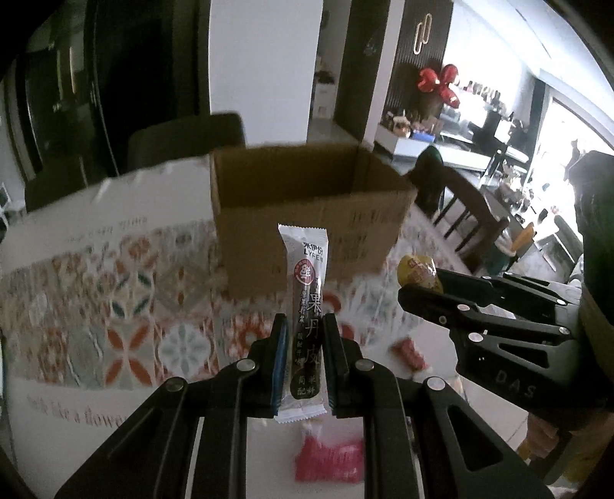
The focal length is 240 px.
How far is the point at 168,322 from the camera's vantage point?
0.911 ft

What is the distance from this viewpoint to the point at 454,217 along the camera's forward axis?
1.77m

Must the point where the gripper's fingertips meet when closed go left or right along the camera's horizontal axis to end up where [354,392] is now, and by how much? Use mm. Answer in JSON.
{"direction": "right", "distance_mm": 18}

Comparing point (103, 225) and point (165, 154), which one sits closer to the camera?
point (103, 225)

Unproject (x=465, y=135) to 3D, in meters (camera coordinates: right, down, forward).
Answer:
(2.348, -1.832, 2.490)

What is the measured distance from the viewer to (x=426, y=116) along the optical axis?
204.5 centimetres

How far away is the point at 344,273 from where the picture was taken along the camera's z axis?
0.34 metres

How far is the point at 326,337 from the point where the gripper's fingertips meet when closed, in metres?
0.03

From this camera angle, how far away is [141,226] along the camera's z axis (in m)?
0.39

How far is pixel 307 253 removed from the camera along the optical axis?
5.24 inches

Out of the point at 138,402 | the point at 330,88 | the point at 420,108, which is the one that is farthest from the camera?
the point at 330,88

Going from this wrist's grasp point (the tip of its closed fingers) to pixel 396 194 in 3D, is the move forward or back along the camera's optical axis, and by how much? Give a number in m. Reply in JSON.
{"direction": "forward", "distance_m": 0.113}

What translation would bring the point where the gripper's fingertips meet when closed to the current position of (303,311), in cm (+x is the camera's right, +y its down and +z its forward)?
(0.0, -0.9, -1.1)

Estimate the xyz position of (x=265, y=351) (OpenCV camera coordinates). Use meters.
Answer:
(-0.016, 0.037, 0.091)

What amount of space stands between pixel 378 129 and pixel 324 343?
2653mm

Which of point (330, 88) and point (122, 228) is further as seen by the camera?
point (330, 88)

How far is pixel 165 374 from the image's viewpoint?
23.1 cm

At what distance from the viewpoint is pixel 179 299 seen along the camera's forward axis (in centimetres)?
30.2

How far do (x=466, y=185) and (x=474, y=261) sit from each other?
21.9 cm

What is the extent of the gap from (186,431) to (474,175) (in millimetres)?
3953

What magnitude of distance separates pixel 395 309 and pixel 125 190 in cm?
67.1

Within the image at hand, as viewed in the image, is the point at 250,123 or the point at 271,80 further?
the point at 250,123

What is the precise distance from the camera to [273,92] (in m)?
1.10

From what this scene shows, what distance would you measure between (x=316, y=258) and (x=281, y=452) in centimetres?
22.0

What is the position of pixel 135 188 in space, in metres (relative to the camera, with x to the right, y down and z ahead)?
(-0.437, -0.188, 0.474)

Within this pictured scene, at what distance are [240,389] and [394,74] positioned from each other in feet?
9.00

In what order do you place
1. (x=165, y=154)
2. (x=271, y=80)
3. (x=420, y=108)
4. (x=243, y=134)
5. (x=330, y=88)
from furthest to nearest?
(x=330, y=88) > (x=420, y=108) > (x=271, y=80) > (x=243, y=134) > (x=165, y=154)
